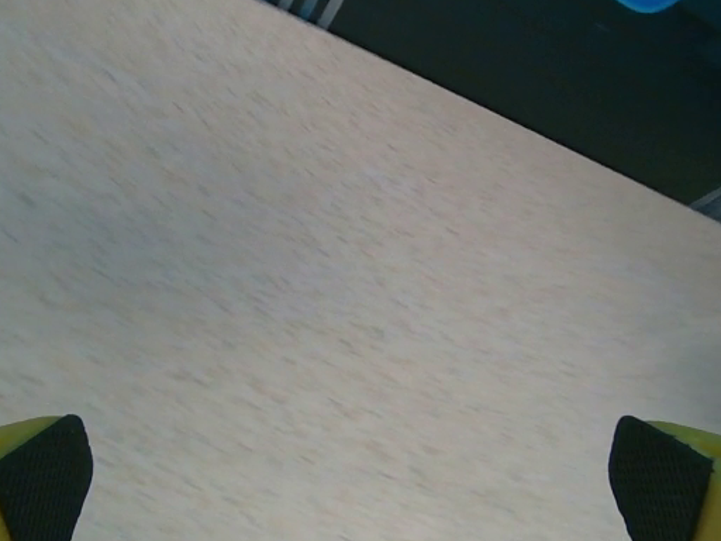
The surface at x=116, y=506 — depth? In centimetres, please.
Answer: Roughly 23.7 cm.
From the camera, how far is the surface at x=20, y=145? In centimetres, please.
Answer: 28.3 cm.
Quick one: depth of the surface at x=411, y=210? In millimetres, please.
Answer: Roughly 416 mm.
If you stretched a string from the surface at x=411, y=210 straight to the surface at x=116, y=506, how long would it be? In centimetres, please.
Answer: 27.3 cm or so.
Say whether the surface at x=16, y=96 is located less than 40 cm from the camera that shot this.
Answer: yes
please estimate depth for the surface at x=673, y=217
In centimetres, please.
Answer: I'd say 63.5 cm.
